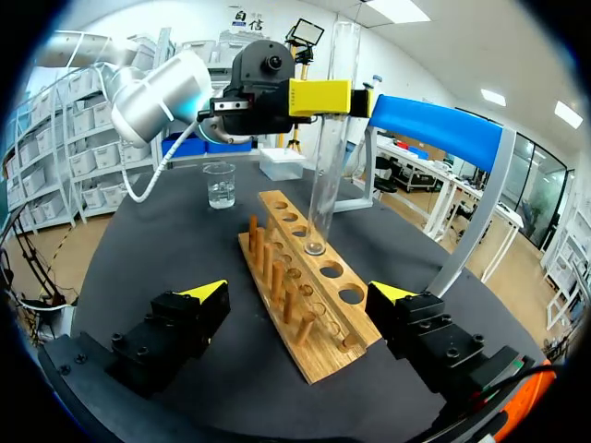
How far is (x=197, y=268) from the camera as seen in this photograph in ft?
0.816

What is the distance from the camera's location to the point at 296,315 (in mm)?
196

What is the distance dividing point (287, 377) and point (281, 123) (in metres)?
0.264

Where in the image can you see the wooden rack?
[319,317]

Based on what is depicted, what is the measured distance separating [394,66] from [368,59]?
2.185 ft

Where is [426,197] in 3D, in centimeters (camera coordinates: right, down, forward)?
(223.8, -31.5, 291.7)

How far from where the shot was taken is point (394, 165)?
9.517ft

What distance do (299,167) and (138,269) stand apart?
0.486 m

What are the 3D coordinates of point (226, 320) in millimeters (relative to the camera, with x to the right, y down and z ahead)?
(-84, 121, 190)

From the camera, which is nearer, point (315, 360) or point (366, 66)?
point (315, 360)

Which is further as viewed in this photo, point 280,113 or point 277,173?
point 277,173

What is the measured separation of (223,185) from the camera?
365mm

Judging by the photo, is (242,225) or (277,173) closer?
(242,225)

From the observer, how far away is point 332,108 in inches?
4.02

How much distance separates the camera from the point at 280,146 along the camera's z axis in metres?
1.756

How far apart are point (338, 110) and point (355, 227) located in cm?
31.5

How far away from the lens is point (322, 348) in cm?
16.3

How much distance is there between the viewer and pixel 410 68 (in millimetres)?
2479
